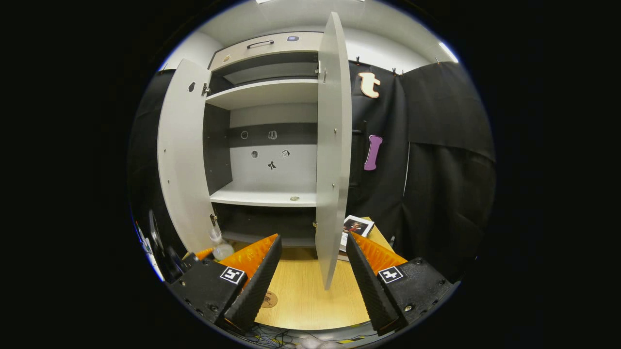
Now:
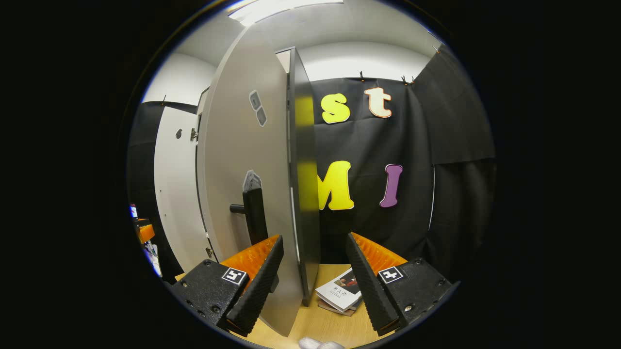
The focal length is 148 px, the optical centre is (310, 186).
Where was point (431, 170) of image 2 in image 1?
[406, 146]
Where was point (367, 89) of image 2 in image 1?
[360, 72]
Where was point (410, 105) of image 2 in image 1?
[395, 92]
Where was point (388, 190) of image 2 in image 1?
[369, 156]
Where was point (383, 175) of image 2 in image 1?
[366, 143]
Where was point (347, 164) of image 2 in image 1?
hidden
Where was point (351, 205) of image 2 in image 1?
hidden
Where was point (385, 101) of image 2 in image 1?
[375, 84]
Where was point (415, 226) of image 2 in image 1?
[391, 190]
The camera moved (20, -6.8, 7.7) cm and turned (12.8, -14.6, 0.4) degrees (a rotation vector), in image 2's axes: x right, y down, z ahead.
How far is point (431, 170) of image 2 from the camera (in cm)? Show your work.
Match in image 1: (406, 146)
Lens distortion: too large to triangulate
Depth by eye ≈ 73.7 cm
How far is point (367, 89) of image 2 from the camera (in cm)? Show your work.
Match in image 1: (360, 72)
Lens distortion: too large to triangulate
Depth by eye ≈ 75.7 cm
